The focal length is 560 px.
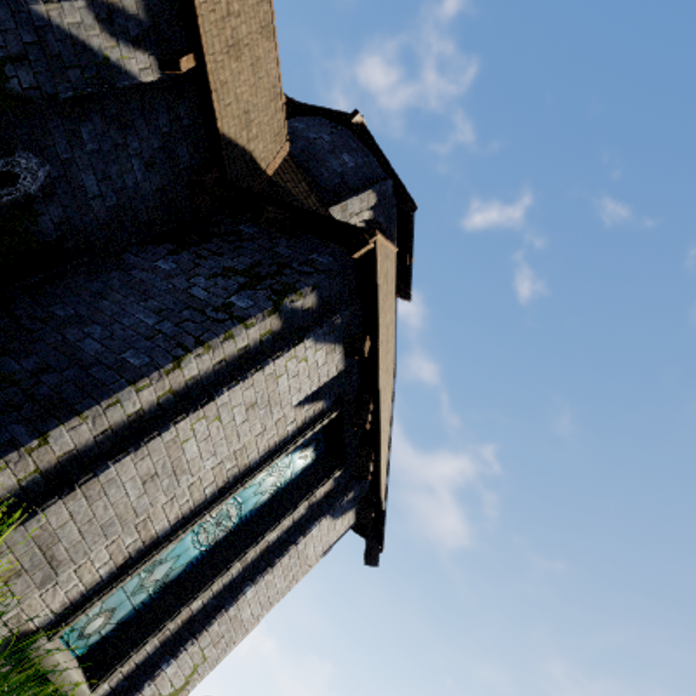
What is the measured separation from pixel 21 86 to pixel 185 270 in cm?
265

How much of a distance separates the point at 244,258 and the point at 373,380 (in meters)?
2.66

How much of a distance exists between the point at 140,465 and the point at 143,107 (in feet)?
16.6

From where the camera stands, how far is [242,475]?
794 cm

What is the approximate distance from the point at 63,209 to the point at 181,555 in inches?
196

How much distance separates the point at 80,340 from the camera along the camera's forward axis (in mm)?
6707

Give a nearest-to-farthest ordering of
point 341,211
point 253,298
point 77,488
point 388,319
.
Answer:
point 77,488 < point 253,298 < point 388,319 < point 341,211

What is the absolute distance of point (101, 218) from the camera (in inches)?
328

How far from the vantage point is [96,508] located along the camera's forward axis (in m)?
5.96

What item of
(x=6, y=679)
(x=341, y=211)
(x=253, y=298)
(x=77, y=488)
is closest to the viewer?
(x=6, y=679)

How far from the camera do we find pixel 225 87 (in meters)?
8.85

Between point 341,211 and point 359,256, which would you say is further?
point 341,211

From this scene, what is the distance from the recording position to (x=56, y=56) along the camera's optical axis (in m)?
7.06

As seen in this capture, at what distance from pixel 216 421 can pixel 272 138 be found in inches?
264

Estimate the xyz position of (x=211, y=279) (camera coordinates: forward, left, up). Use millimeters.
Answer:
(7759, 1823, 898)

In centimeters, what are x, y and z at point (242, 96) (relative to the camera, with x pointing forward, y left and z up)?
(963, 170, 409)

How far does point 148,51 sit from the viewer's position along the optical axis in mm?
7820

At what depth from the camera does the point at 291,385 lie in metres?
7.70

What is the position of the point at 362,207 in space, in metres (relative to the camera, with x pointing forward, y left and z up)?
(13.77, -0.38, 3.35)

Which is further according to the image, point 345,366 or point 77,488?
point 345,366

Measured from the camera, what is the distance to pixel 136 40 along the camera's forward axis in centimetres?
766

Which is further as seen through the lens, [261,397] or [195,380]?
[261,397]

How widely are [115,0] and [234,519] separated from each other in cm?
699
